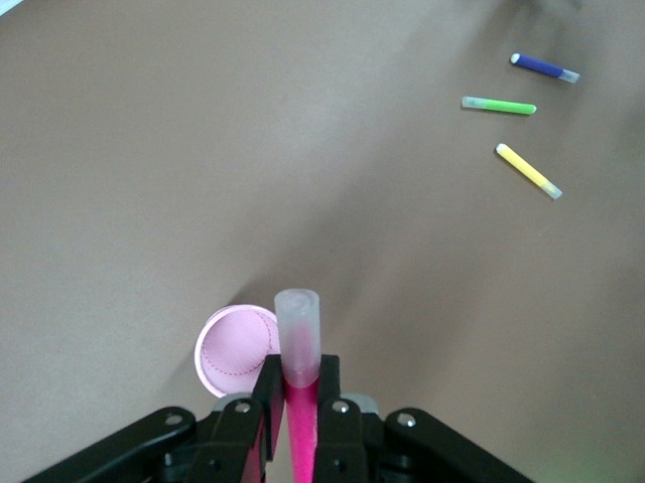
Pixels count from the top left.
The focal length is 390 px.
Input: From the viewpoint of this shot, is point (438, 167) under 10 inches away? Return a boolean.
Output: False
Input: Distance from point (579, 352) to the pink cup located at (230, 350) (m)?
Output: Around 0.530 meters
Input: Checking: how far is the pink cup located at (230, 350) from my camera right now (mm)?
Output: Around 451 millimeters
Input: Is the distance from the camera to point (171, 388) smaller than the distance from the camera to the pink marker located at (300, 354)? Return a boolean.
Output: False
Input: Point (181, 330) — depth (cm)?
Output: Around 44.5 centimeters
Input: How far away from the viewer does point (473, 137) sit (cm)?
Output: Around 59.4 centimeters
